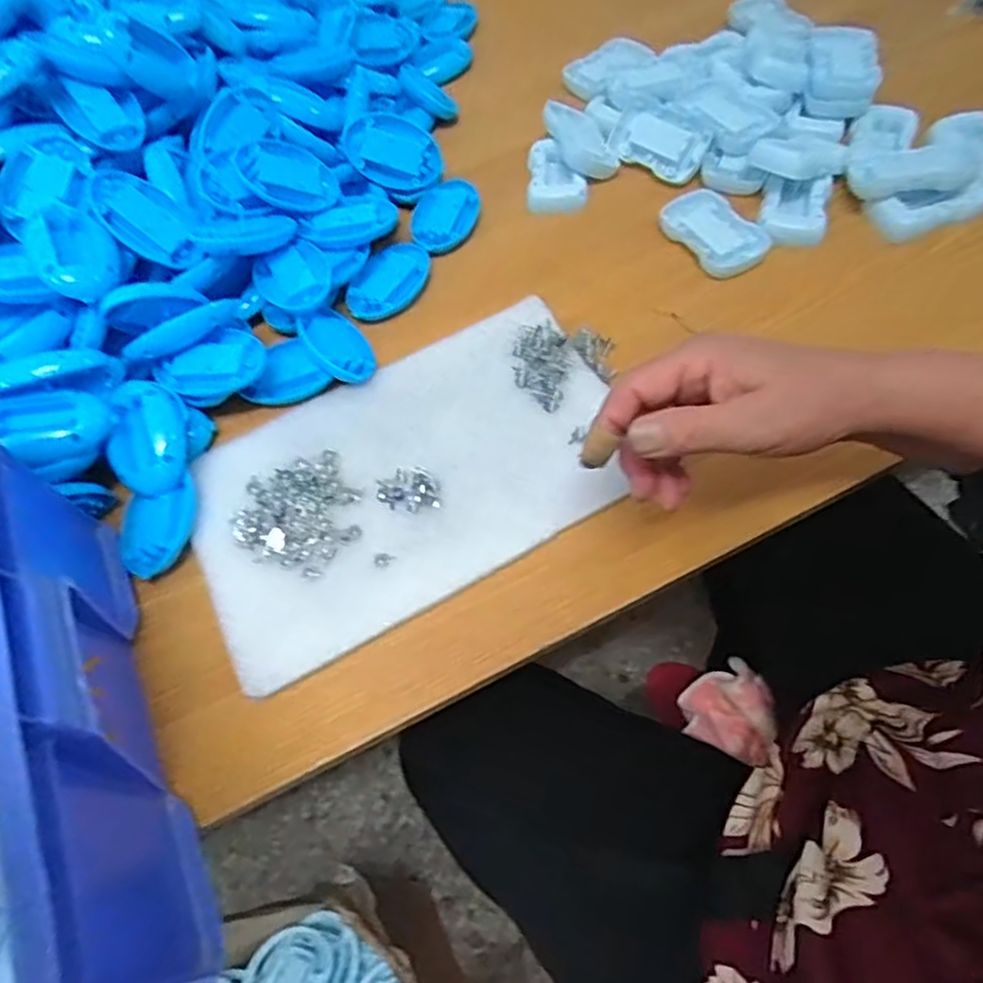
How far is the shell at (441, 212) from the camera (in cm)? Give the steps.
Opposite edges: (444, 180), (444, 254)
Physical span ≈ 6.5 cm
Span in pixels = 254 - 180 = 74 px
Focal length ≈ 680 px
Distance from the camera = focal length · physical span / span in pixels = 680 · 6.5 / 74 = 59.7 cm
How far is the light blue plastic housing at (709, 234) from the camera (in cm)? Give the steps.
Opposite edges: (674, 198), (752, 268)
Physical span ≈ 8.6 cm
Span in pixels = √((752 - 674)² + (268 - 198)²) = 105 px
Distance from the camera = focal length · physical span / span in pixels = 680 · 8.6 / 105 = 55.7 cm
